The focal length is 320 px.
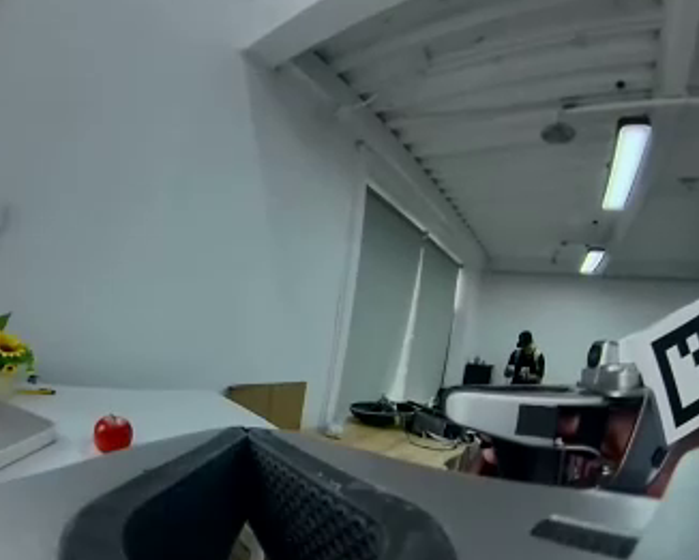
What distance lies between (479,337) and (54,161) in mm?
5530

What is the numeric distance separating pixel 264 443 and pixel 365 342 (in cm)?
272.2

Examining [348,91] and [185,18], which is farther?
[348,91]

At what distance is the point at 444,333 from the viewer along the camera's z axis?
188.10 inches

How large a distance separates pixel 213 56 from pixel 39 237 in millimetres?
1094

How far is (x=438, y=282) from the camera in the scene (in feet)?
14.213

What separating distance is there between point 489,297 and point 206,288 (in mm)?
4891

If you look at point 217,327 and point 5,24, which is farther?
point 217,327

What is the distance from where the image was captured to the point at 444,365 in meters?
4.919

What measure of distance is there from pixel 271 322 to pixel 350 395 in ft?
4.435

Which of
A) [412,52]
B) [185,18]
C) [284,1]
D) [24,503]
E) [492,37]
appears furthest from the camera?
[412,52]

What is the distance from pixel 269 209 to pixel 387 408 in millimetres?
1485

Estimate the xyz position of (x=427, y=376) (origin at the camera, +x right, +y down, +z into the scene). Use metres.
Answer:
(1.048, 1.238, 4.317)

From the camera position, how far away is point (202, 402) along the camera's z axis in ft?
3.135

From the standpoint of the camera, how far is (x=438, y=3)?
4.447 feet

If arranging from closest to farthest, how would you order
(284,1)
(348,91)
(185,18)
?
(185,18)
(284,1)
(348,91)

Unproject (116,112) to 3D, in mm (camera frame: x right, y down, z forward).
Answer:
(-784, -619, 867)

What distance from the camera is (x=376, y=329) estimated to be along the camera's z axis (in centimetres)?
294.0

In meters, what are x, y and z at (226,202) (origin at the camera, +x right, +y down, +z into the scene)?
(-0.519, -0.342, 1.308)

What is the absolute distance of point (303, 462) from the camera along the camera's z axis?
90 millimetres

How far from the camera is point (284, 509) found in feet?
0.281

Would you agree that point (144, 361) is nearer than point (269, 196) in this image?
Yes

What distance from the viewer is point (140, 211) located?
3.218 ft
